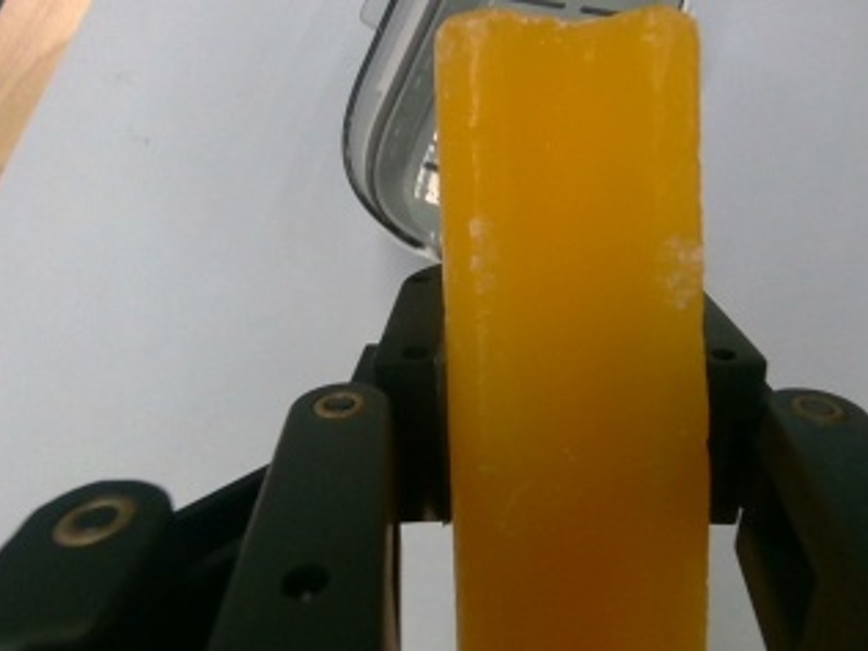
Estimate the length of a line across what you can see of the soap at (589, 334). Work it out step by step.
Actual span ≈ 3.3 cm
Endpoints: (445, 338), (703, 332)
Span in pixels = sqrt((703 - 445)^2 + (338 - 332)^2) = 258 px
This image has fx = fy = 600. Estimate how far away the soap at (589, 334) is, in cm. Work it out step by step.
Depth = focal length * actual span / span in pixels = 600 * 3.3 / 258 = 7.7 cm
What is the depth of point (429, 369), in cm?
8.2
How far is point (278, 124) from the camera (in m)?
0.247
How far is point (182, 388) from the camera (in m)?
0.243
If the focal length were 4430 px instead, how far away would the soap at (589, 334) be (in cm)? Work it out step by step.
Depth = focal length * actual span / span in pixels = 4430 * 3.3 / 258 = 56.7 cm
